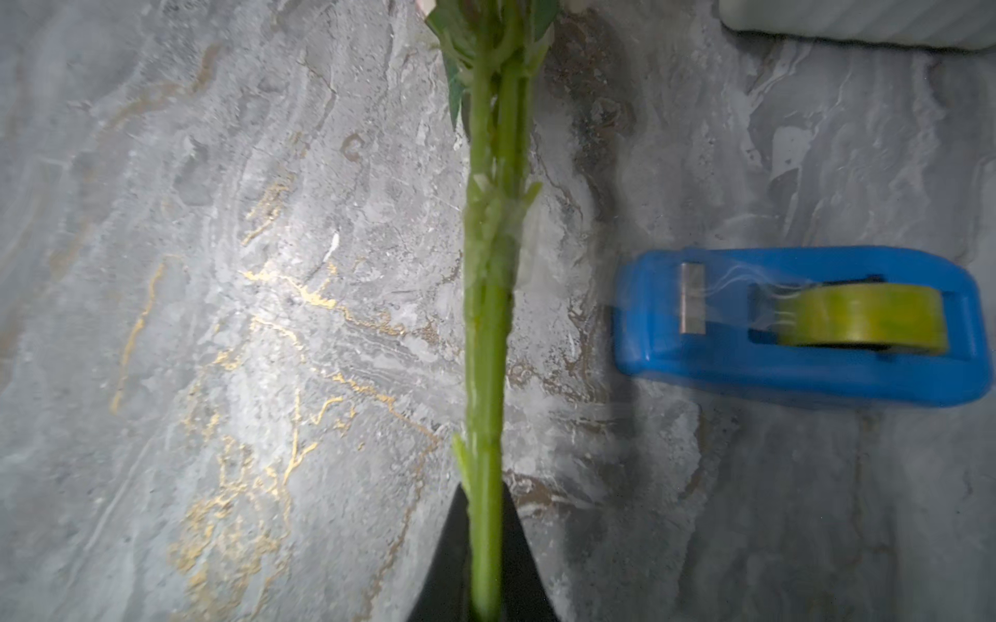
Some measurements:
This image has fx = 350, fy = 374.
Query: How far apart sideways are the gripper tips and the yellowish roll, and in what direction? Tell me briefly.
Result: Just about 13.3 cm to the right.
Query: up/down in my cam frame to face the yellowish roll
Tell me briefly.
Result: Up, in the image.
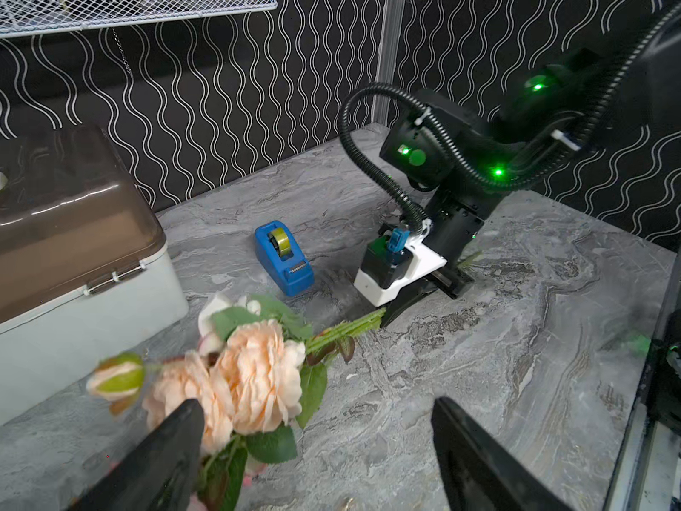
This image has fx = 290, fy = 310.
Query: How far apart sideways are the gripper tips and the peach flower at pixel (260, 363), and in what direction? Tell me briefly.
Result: Just about 4.2 cm to the left.
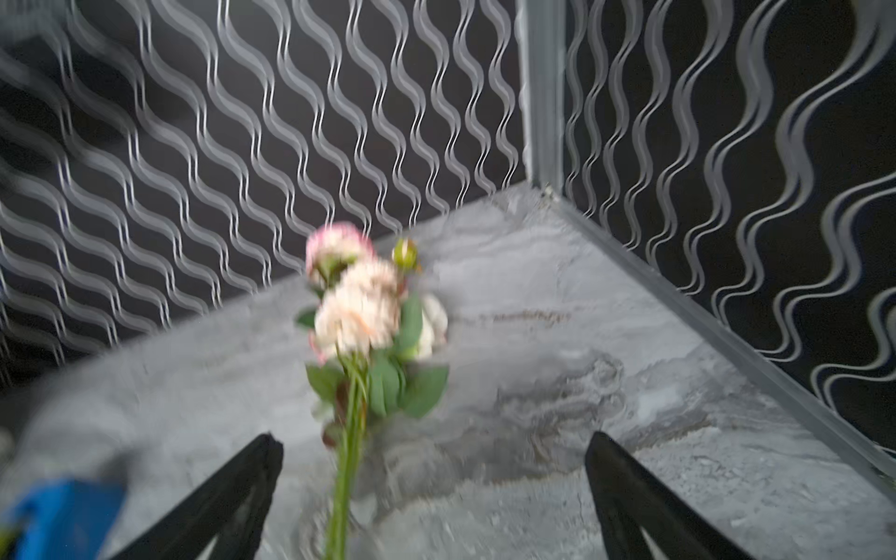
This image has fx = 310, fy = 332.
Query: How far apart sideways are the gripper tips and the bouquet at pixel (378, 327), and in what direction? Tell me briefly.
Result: Just about 4.9 cm to the left.
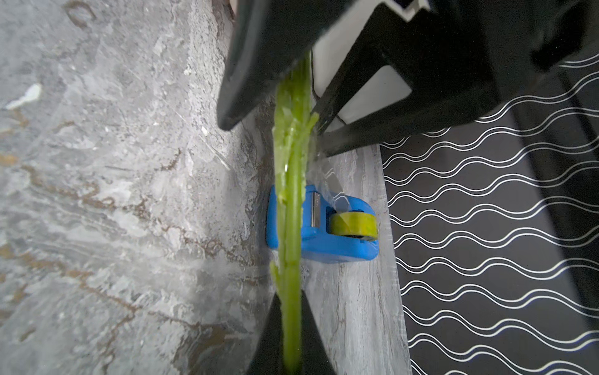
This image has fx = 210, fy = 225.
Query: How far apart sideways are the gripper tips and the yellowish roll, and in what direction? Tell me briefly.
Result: Just about 5.2 cm to the right.
